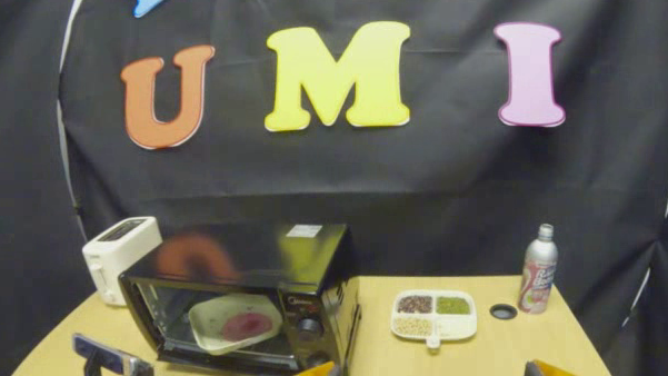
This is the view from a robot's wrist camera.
Prompt: For this image, determine the depth of the spot at pixel [429, 31]. Report lengths in centimeters.
Response: 73.0 cm

Prompt: The spot at pixel [246, 39] — depth in centimeters?
Response: 80.5 cm

Prompt: Depth ordering question: the spot at pixel [241, 125] in front of the spot at pixel [557, 126] relative to the camera? True or false?
Response: False

Prompt: From where the camera is, is the spot at pixel [665, 203] the more distant one compared to the spot at pixel [298, 264]? True or false?
Response: True

Prompt: Depth of the spot at pixel [368, 39] from the viewer in centimeters?
Response: 76.7 cm

